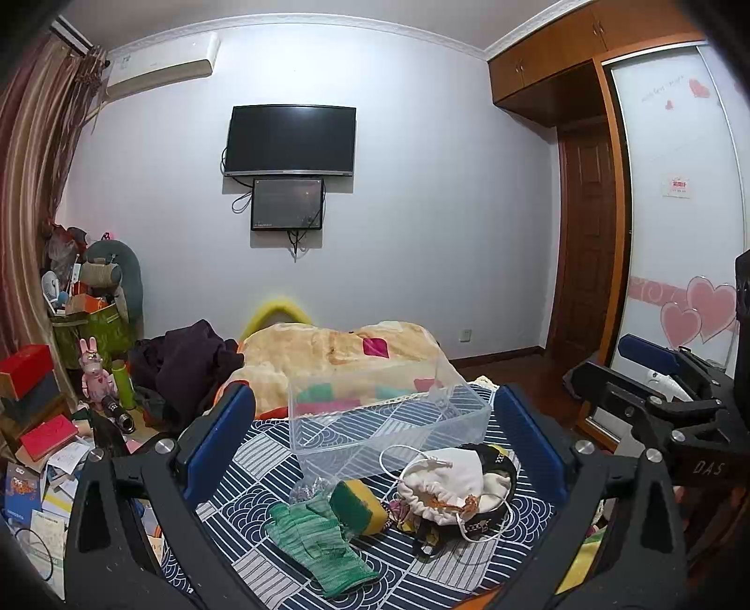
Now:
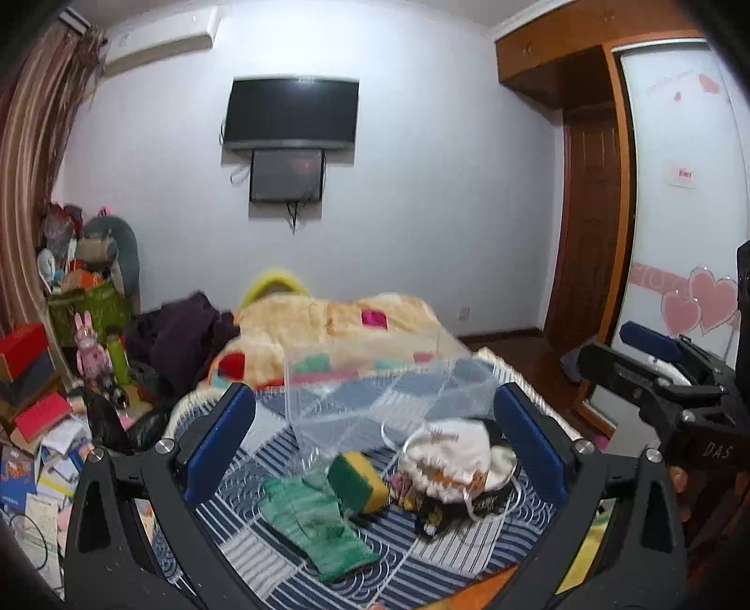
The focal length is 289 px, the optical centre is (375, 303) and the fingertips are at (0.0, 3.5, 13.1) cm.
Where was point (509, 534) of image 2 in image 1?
[503, 553]
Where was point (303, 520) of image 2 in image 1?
[307, 542]
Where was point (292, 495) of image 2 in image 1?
[297, 519]
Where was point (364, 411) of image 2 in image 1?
[365, 439]
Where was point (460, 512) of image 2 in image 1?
[455, 533]
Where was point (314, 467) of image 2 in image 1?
[318, 494]
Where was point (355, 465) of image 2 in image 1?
[355, 491]
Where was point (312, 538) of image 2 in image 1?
[316, 559]
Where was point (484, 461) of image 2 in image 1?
[477, 487]
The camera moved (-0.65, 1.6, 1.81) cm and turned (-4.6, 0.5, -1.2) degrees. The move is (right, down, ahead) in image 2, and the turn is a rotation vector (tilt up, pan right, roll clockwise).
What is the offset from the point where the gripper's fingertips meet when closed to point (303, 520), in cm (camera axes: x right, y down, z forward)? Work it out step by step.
In image 1: (307, 542)
Lens distortion: too large to triangulate
Estimated depth ≈ 20.1 cm
Right of the camera ≈ -6.5 cm
Down from the camera ≈ 19.7 cm
From the fingertips = (right, down, depth) − fingertips = (-6.5, 19.7, 20.1) − (0.0, 3.5, 13.1) = (-6.5, 16.2, 7.0) cm
Is that point where the fingertips would close? no
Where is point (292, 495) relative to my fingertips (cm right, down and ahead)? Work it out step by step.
In image 1: (297, 519)
Lens distortion: too large to triangulate
Estimated depth ≈ 22.1 cm
Right of the camera ≈ -7.8 cm
Down from the camera ≈ 18.1 cm
From the fingertips = (right, down, depth) − fingertips = (-7.8, 18.1, 22.1) − (0.0, 3.5, 13.1) = (-7.8, 14.6, 9.0) cm
Is that point where the fingertips would close? no
